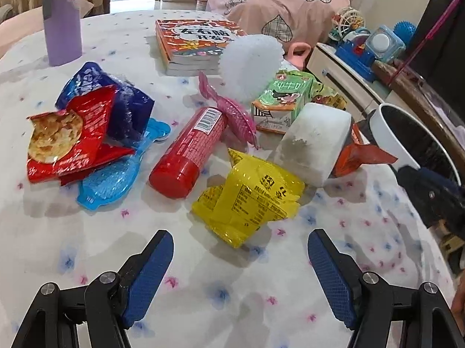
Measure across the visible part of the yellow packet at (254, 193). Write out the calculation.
Physical span ≈ 6.4 cm
Edge pixels: (223, 240), (274, 164)
Span in the image = sqrt((274 - 223)^2 + (240 - 164)^2) = 92 px
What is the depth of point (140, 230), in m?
0.142
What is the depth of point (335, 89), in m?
1.148
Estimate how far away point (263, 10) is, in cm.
108.2
